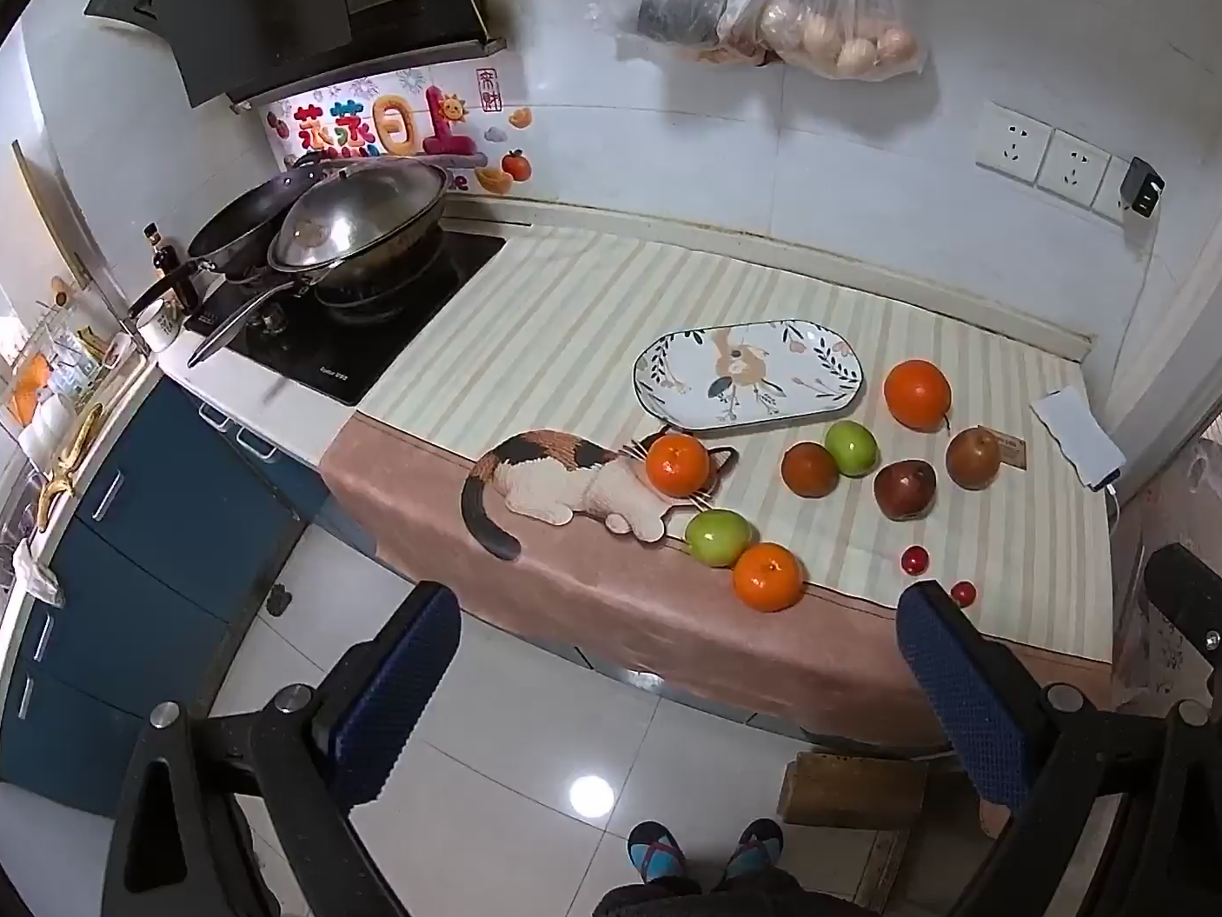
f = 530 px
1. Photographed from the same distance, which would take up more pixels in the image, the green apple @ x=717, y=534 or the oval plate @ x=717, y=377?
The oval plate.
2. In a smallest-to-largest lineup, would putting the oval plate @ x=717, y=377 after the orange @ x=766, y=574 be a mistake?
No.
